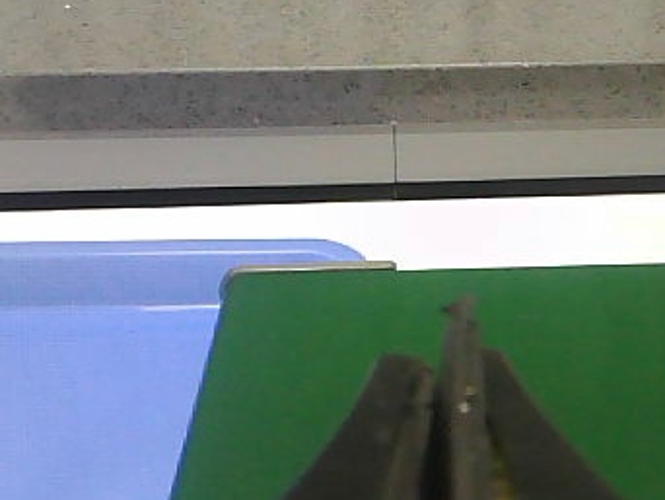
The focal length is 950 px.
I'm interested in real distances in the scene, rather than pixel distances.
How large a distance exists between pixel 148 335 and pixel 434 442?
1.410 feet

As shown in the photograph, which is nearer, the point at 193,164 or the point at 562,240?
the point at 562,240

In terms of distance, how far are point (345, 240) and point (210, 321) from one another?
4.23 inches

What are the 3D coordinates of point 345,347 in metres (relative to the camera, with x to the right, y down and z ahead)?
(0.006, 0.040, 0.402)

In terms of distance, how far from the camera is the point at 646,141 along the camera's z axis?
58.4cm

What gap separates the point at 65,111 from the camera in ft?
1.97

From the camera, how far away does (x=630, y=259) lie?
547 mm

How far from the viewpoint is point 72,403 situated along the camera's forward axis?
48.3 cm

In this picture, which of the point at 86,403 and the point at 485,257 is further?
the point at 485,257

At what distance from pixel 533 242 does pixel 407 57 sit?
0.14 m

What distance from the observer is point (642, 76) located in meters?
0.56

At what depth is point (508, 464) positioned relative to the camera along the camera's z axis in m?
0.09

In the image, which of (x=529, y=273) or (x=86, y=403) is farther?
(x=86, y=403)

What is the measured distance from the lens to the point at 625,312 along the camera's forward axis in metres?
0.41

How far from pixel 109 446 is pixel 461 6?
1.216 ft

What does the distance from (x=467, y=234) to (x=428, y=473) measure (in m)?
0.49

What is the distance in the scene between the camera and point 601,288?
42.1 centimetres

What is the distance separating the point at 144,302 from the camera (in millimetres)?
539

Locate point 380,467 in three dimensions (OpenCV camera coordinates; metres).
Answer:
(0.004, 0.020, 0.089)

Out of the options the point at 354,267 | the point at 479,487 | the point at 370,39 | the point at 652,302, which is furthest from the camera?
the point at 370,39

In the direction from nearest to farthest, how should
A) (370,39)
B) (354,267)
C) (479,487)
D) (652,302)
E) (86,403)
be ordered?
(479,487) < (652,302) < (354,267) < (86,403) < (370,39)

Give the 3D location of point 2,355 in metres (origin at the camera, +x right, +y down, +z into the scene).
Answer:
(-0.167, 0.053, 0.518)

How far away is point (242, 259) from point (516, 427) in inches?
17.19
